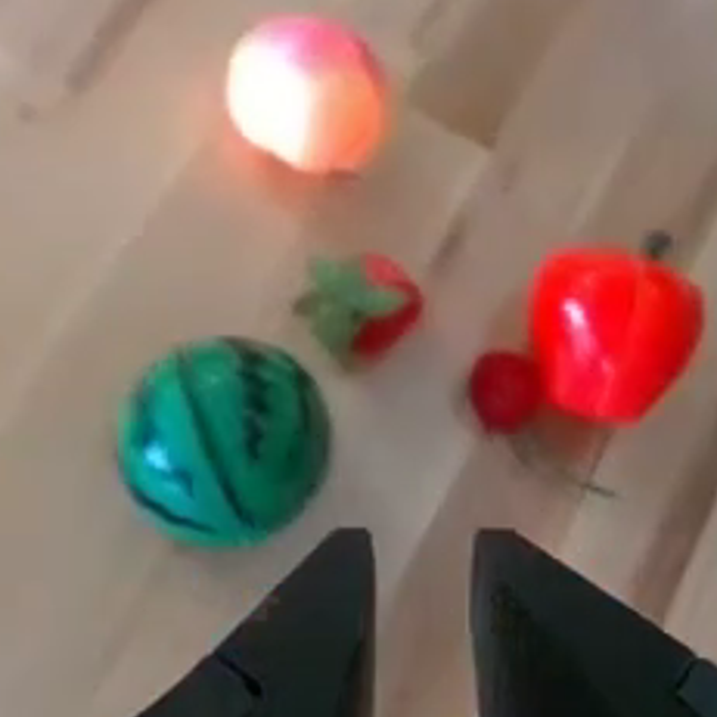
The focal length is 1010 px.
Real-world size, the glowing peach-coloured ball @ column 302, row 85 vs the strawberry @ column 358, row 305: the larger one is the glowing peach-coloured ball.
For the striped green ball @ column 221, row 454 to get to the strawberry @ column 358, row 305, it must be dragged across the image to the right.
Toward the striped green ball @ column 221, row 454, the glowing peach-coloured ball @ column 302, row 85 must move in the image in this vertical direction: down.
